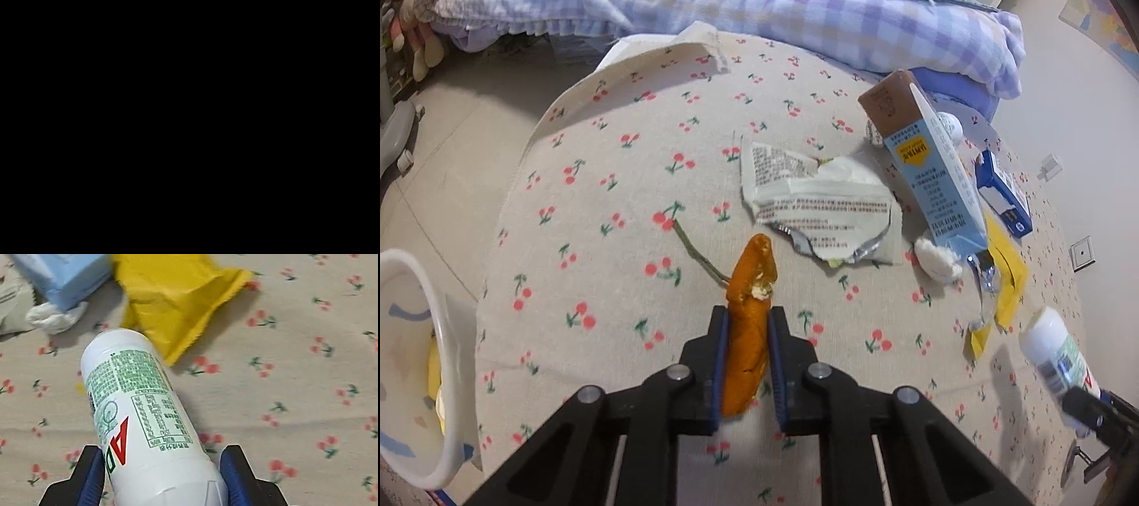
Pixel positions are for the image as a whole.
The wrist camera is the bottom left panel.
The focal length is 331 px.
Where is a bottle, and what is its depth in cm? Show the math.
Position in the image: (148, 423)
Edge pixels: (106, 471), (200, 443)
Size in the image = sqrt((200 - 106)**2 + (471 - 443)**2) = 98 px
Real size ~ 3.4 cm
Depth = focal length * real size / size in the image = 331 * 3.4 / 98 = 11.5 cm
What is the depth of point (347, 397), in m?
0.171
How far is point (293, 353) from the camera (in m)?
0.190
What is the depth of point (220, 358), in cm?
20.0
